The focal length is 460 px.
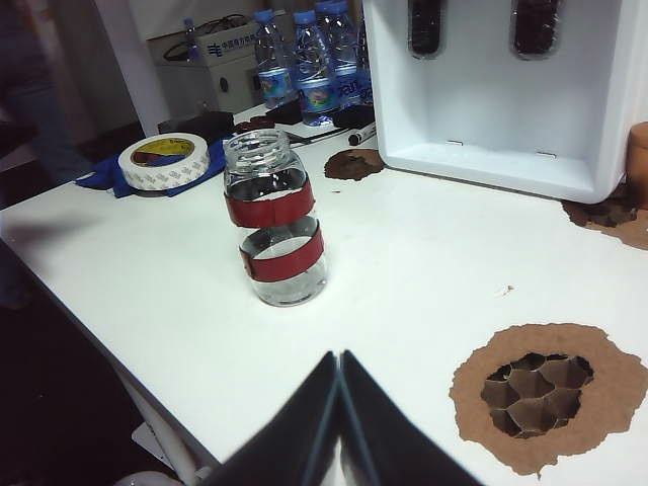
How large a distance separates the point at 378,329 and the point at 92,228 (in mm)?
394

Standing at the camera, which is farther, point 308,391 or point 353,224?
point 353,224

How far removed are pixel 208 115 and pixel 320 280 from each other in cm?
43.7

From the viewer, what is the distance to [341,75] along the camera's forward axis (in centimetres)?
74.0

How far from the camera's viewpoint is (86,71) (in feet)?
11.13

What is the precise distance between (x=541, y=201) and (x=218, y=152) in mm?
424

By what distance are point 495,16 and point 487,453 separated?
0.36 m

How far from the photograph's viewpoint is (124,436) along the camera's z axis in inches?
45.24

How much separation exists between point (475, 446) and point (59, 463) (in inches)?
48.04

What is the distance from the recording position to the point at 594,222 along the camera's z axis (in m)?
0.40

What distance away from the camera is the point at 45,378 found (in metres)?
1.38

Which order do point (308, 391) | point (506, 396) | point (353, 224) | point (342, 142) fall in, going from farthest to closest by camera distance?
point (342, 142), point (353, 224), point (506, 396), point (308, 391)

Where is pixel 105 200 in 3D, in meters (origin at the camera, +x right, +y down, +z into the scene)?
(-0.297, -0.054, 0.614)

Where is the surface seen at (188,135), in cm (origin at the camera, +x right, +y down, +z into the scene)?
(-19.8, -15.1, 65.1)

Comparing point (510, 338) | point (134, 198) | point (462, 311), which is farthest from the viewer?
point (134, 198)

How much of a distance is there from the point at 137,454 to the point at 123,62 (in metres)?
1.83

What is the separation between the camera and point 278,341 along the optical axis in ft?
1.10

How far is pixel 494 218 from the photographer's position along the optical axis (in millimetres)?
424

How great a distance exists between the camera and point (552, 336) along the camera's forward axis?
0.30 meters

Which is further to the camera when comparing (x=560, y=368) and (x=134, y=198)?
(x=134, y=198)

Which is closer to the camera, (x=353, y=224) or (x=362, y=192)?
(x=353, y=224)

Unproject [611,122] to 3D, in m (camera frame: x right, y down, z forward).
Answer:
(0.227, -0.097, 0.373)

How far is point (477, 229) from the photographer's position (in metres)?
0.41
